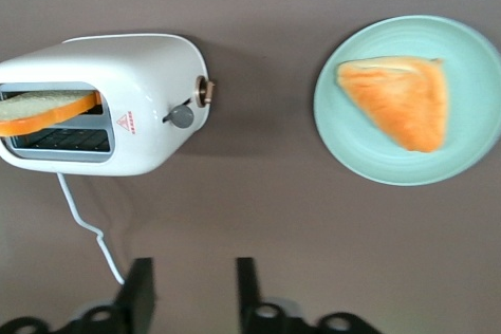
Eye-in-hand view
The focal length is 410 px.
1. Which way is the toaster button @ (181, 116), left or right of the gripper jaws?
left
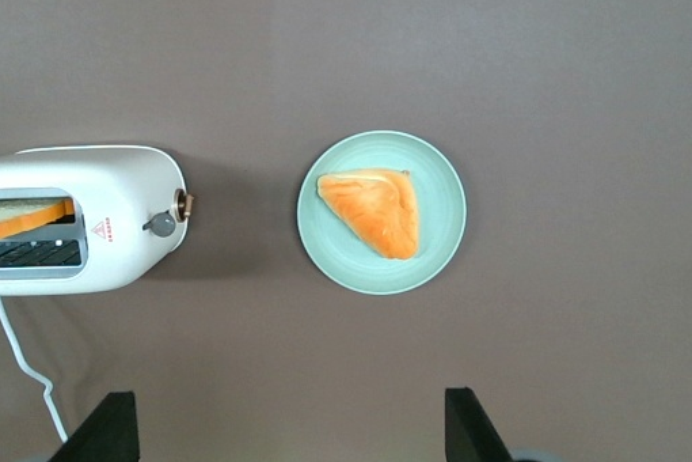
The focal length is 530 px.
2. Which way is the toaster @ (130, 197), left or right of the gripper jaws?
left
